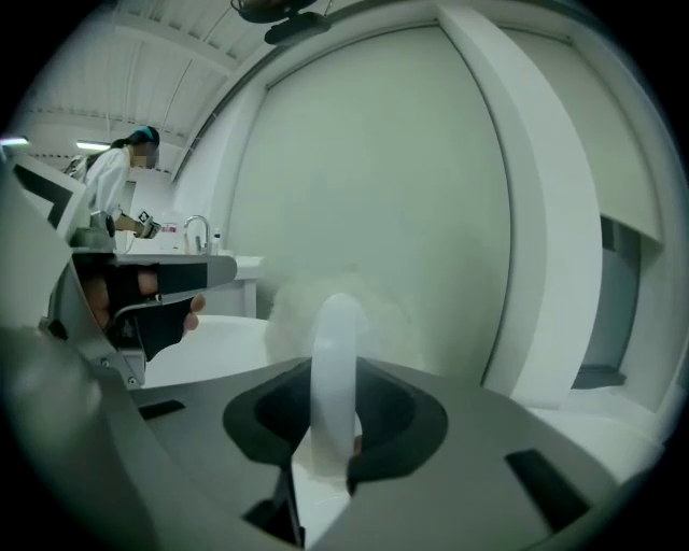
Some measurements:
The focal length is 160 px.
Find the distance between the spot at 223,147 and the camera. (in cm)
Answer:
Roughly 77.3 centimetres.
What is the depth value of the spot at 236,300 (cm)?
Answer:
Roughly 54.5 centimetres.
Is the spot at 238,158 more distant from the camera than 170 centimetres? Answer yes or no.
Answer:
No.
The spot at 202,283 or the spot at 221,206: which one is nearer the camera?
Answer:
The spot at 202,283.
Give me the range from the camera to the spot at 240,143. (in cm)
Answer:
Roughly 85.9 centimetres.
